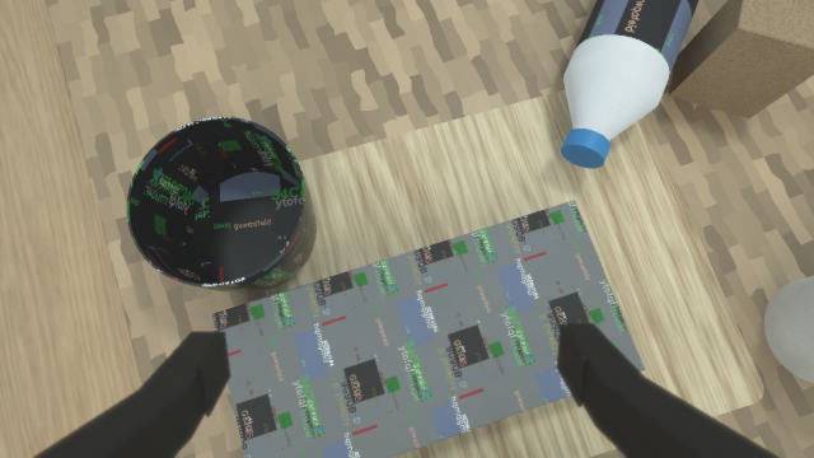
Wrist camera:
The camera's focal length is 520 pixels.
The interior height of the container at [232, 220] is 3.0 inches.
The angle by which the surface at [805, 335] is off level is 87°.
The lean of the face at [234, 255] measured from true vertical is 90°.
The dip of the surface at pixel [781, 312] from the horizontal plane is 86°.
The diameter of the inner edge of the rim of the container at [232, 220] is 3.9 inches.
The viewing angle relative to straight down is 14°.
